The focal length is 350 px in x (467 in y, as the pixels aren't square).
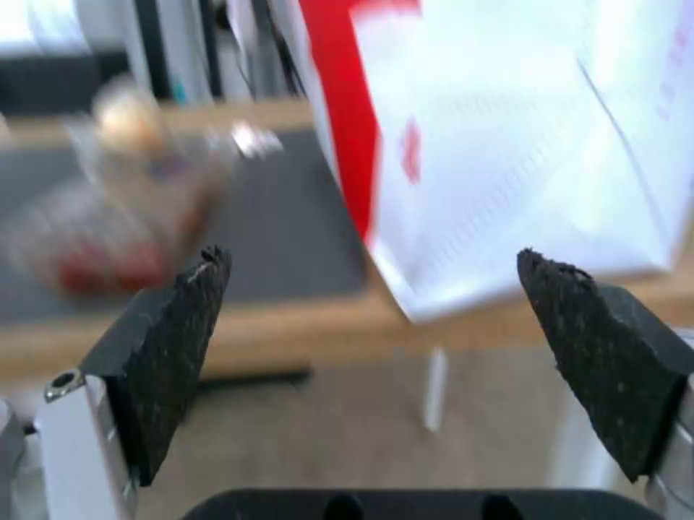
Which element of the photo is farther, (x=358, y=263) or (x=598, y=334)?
(x=358, y=263)

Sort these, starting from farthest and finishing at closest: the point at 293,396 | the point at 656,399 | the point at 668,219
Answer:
the point at 293,396 → the point at 668,219 → the point at 656,399

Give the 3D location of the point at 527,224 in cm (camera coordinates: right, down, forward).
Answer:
(10.7, -1.5, 20.9)

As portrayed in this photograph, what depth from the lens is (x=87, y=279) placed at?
0.831 feet

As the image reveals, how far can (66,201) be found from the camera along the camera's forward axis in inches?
13.91

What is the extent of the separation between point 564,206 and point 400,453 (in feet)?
3.109

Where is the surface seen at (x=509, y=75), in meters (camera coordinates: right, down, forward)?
(0.085, -0.073, 0.185)

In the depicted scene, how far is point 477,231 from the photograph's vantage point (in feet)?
0.686

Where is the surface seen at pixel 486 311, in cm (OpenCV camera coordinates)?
(8.9, 2.6, 22.8)

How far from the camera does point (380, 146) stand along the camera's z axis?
0.198m

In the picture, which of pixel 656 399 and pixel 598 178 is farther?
pixel 598 178

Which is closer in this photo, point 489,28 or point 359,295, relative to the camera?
point 489,28

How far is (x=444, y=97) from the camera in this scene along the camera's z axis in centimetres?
18.7

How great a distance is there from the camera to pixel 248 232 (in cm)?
30.7

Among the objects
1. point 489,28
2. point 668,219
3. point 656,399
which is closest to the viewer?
point 656,399

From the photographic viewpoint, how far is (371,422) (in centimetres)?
111.0

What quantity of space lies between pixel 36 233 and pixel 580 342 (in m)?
0.401

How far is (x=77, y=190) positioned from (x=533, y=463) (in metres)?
1.173

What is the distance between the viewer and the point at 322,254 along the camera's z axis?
0.278 meters

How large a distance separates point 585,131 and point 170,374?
222mm

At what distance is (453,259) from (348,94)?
95 millimetres

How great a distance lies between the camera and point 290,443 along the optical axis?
41.41 inches
